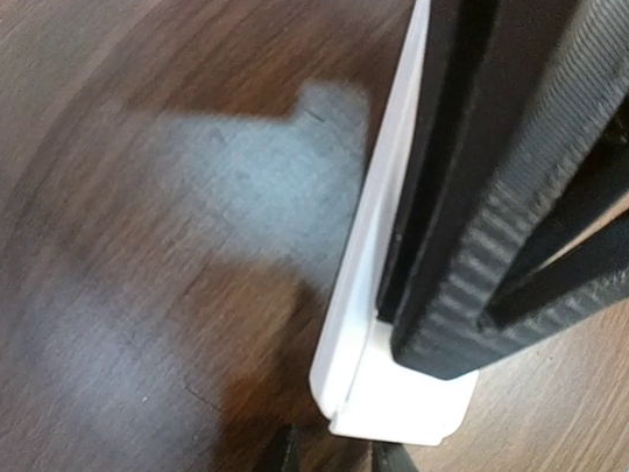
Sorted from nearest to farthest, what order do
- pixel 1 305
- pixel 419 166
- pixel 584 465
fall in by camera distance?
pixel 419 166 < pixel 1 305 < pixel 584 465

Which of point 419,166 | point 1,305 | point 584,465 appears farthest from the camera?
point 584,465

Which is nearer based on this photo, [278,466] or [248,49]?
[278,466]

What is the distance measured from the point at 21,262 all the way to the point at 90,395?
4.1cm

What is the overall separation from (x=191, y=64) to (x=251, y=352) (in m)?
0.08

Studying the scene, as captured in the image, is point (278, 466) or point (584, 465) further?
point (584, 465)

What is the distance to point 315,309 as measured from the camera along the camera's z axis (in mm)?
98

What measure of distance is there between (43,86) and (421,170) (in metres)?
0.11

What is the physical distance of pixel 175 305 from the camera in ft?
0.31

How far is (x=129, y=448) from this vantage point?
8.9 cm

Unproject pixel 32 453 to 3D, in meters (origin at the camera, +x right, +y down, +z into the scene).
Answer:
(-0.086, 0.065, 0.085)

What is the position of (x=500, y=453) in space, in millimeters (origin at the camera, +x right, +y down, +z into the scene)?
(59, 70, 103)

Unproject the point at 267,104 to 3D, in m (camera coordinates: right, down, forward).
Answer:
(-0.013, -0.034, 0.099)

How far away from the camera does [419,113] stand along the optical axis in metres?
0.06

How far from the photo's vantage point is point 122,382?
90mm

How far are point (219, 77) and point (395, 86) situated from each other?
0.155 ft

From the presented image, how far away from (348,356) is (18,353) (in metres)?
0.09

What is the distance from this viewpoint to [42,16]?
9.1 cm

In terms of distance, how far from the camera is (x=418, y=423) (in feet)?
0.25

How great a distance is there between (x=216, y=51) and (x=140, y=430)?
0.344 feet

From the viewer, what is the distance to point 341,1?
103mm

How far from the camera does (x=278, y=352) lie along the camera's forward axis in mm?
96
